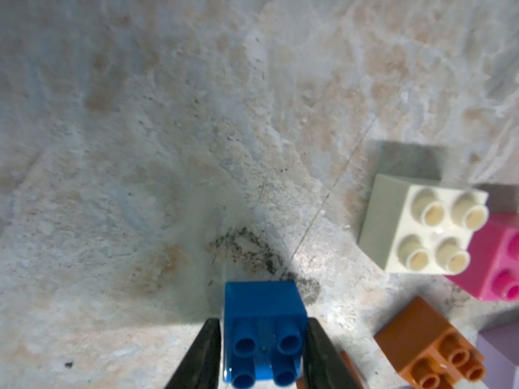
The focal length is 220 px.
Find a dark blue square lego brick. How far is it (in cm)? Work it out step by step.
Pixel: (265, 310)
Opposite edges: (224, 335), (304, 335)
Apparent span = 304 - 224 = 80 px
True span ~ 2.9 cm
Depth = focal length * true span / apparent span = 220 * 2.9 / 80 = 8.0 cm
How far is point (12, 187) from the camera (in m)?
0.081
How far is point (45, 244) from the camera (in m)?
0.088
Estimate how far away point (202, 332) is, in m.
0.084
